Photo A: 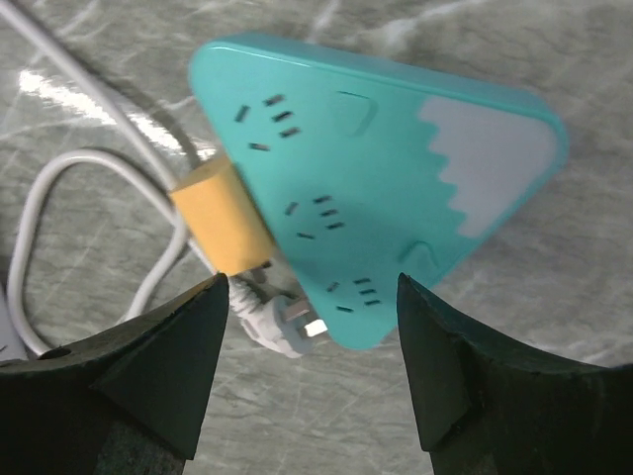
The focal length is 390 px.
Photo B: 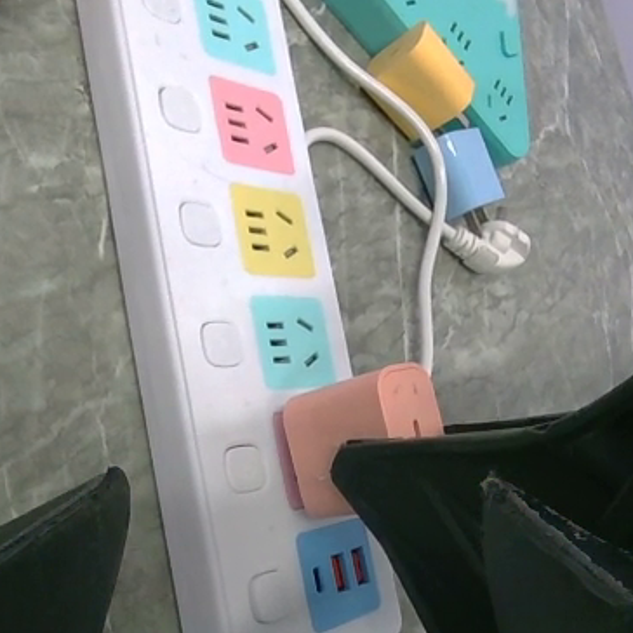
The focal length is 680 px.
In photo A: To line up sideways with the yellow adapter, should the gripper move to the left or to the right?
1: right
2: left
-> 2
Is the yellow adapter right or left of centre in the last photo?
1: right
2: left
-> 1
